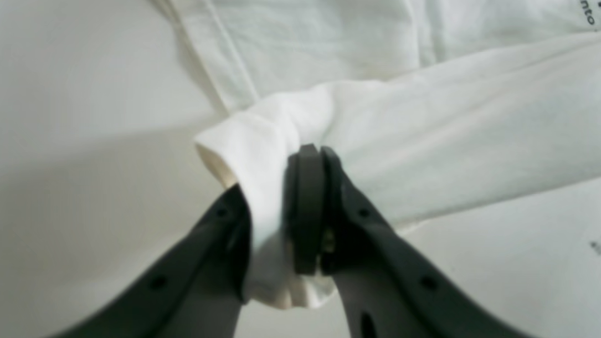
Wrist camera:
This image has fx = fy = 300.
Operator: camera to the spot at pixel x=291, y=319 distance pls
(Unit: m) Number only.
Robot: 0.193
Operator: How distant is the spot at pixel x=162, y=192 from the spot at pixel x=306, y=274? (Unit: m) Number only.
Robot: 0.119
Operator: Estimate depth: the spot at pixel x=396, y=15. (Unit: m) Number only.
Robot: 0.173
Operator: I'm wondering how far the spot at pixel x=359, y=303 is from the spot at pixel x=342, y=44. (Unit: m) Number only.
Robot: 0.146
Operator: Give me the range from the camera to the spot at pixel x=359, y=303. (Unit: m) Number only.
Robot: 0.083
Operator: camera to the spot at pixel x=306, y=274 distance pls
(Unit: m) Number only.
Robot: 0.102
